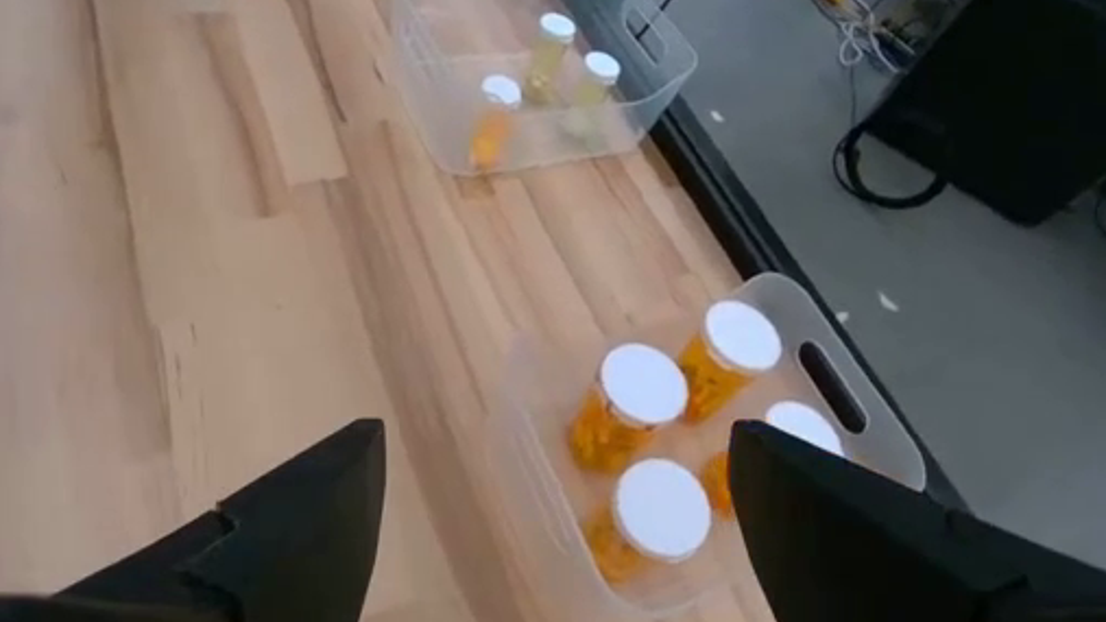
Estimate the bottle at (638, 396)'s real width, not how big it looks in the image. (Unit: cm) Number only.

4.1

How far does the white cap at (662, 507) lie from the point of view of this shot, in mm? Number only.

320

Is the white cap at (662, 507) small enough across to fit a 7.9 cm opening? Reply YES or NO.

YES

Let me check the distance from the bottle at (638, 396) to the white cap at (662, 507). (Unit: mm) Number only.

54

